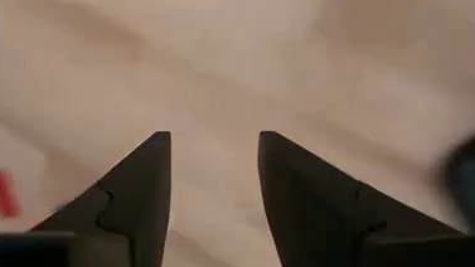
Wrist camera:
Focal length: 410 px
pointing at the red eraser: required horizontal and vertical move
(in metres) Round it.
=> Move 0.19 m to the left and 0.20 m down.
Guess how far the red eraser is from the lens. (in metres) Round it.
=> It's about 0.40 m away.
